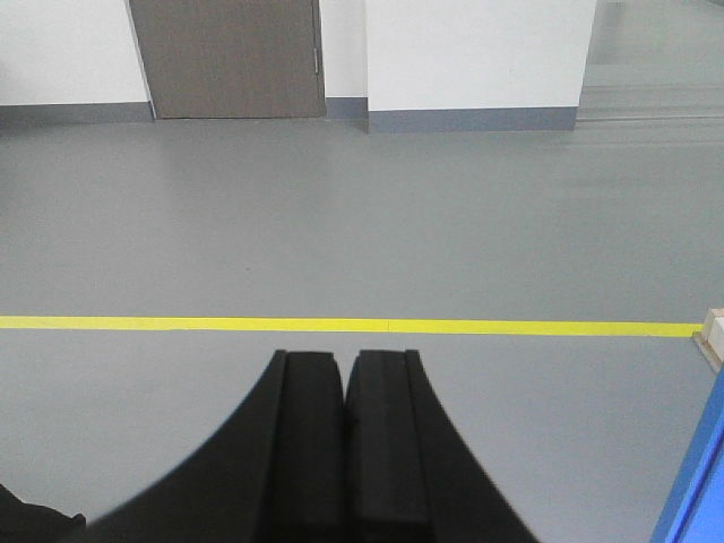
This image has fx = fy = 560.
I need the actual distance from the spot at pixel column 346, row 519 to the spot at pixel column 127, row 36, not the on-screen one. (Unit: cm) 317
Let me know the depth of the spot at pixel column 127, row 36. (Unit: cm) 284
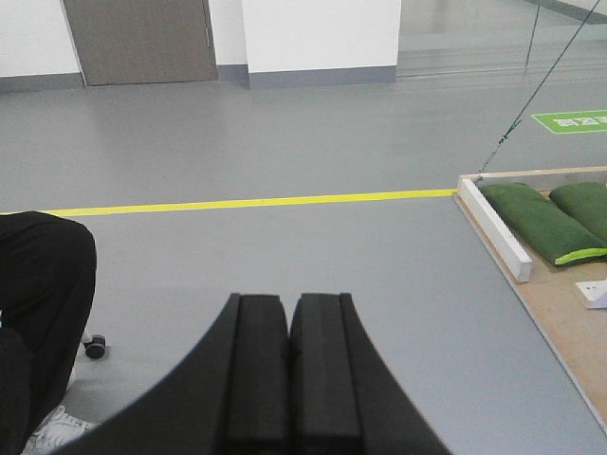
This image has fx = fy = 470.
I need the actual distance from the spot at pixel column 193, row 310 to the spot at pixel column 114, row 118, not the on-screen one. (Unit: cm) 183
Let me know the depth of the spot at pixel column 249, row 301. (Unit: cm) 15
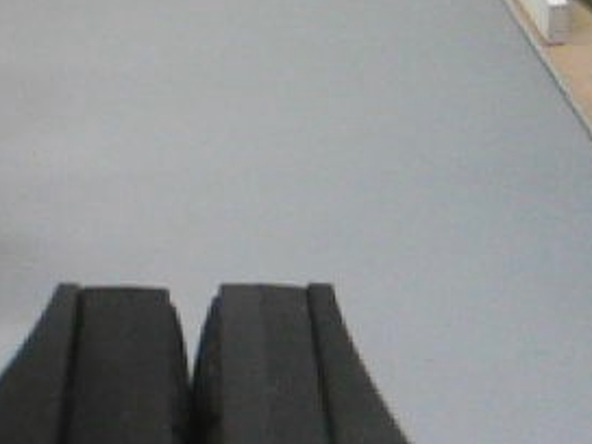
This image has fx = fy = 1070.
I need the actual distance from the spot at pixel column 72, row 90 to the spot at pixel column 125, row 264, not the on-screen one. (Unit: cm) 49
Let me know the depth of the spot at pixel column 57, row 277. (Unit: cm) 148
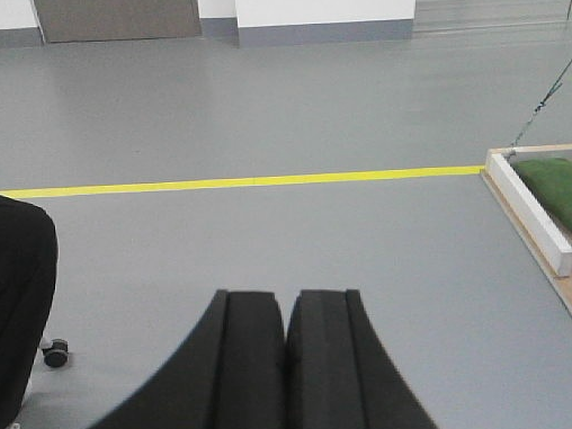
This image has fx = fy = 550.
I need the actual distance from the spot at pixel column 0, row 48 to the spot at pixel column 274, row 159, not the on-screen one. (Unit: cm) 226
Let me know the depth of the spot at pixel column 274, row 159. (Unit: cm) 203
